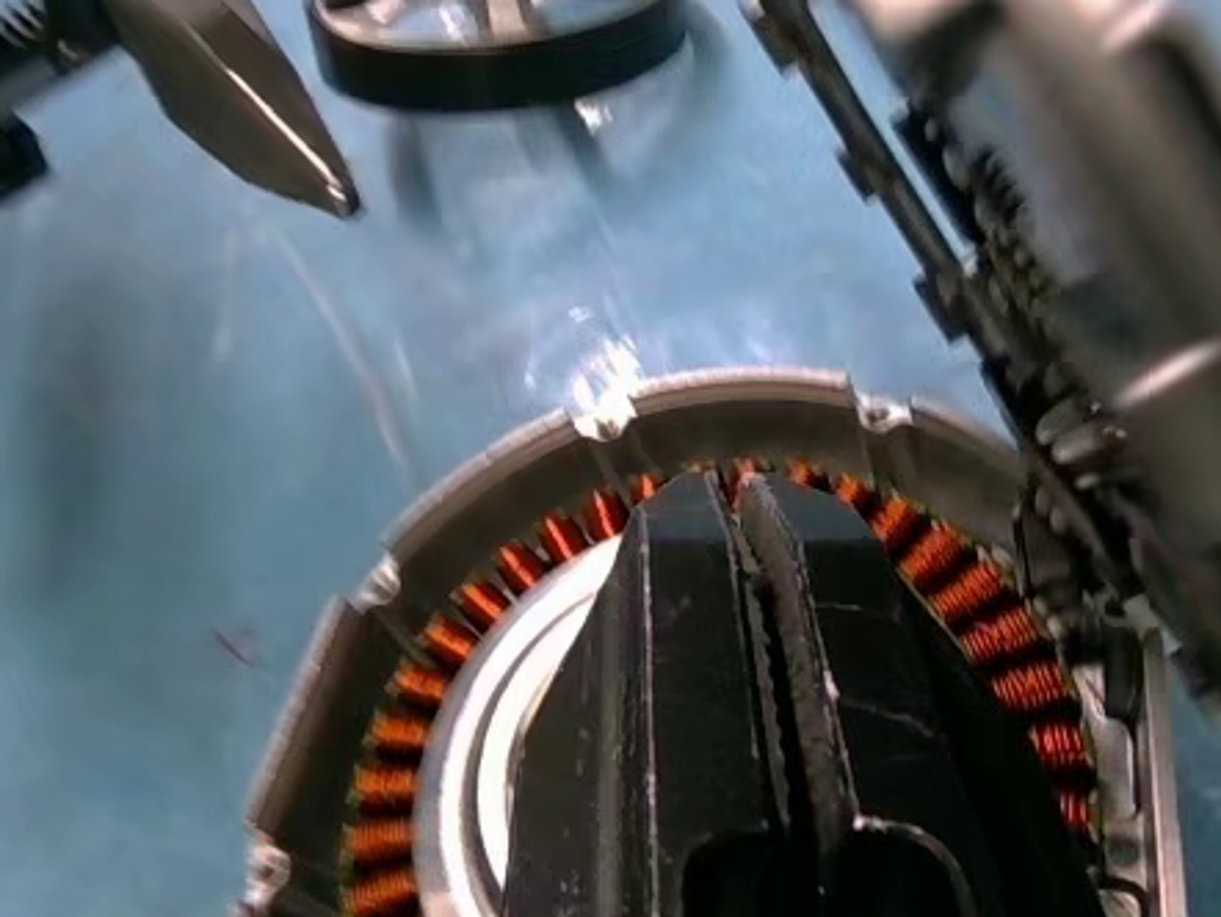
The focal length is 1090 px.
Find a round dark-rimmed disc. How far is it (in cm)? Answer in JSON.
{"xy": [517, 53], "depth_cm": 21.6}
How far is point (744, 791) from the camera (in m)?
0.060
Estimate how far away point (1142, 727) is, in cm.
9.9
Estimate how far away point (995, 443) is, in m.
0.124
